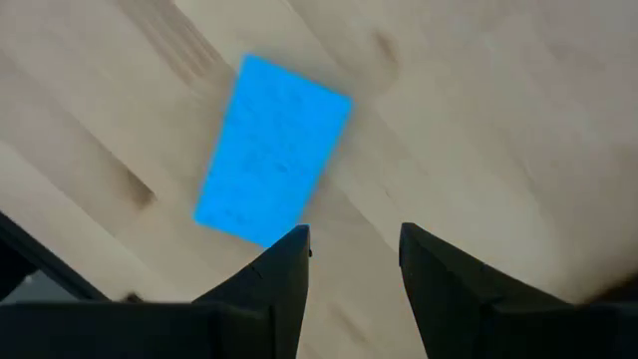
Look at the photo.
Operator: How long is the flat light-blue rectangular sponge please?
a) 0.189 m
b) 0.097 m
Robot: b) 0.097 m
Operator: Could a parallel gripper set to 0.1 m close around the flat light-blue rectangular sponge?
a) No
b) Yes
Robot: b) Yes
